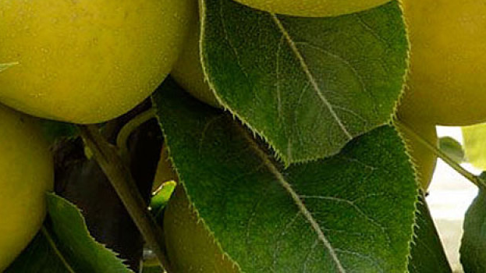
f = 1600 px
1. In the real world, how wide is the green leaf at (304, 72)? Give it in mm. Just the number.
56
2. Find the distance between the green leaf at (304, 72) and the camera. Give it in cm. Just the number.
44.7
